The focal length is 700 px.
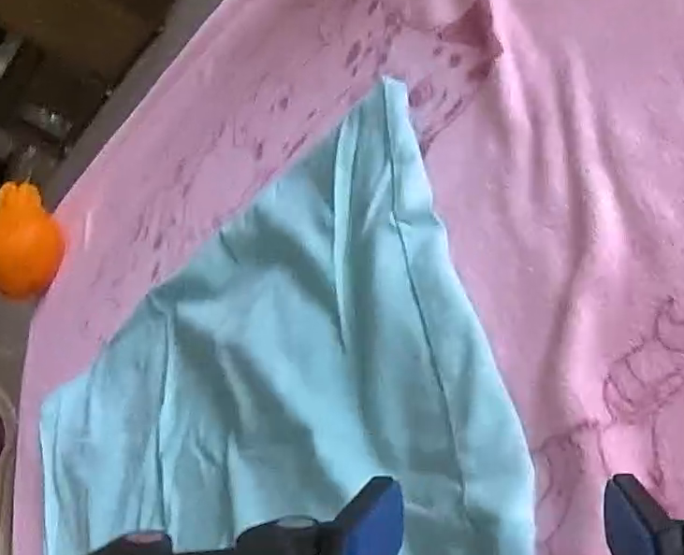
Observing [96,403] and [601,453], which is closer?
[601,453]

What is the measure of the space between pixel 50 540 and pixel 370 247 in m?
0.34

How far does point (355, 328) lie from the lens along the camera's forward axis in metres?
0.28

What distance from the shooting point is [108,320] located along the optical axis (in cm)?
51.5

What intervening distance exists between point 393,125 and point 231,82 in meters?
0.24

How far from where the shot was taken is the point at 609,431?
18.1 cm

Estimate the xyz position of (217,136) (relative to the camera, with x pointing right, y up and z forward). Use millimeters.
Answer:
(-90, 98, 477)

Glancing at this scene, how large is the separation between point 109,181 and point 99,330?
0.18 meters

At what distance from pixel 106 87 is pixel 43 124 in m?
0.34

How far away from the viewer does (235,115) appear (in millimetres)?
467

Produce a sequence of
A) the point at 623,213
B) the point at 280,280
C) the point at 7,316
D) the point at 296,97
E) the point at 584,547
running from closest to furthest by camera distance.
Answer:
the point at 584,547 < the point at 623,213 < the point at 280,280 < the point at 296,97 < the point at 7,316

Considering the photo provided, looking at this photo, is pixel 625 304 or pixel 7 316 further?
pixel 7 316

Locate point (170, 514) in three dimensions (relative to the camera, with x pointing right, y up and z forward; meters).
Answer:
(-0.094, -0.120, 0.343)

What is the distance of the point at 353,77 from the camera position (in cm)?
36.6

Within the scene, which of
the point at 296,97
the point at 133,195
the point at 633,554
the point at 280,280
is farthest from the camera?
the point at 133,195

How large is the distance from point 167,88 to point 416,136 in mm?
384

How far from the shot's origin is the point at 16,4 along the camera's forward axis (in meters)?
2.08

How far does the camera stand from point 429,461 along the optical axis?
223 millimetres

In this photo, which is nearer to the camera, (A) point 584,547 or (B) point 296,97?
(A) point 584,547

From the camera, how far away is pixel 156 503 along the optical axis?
36.0 cm

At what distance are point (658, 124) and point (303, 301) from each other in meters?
0.17

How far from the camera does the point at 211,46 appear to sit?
0.57 m

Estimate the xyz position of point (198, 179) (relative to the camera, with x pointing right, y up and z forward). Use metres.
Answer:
(-0.100, 0.067, 0.471)
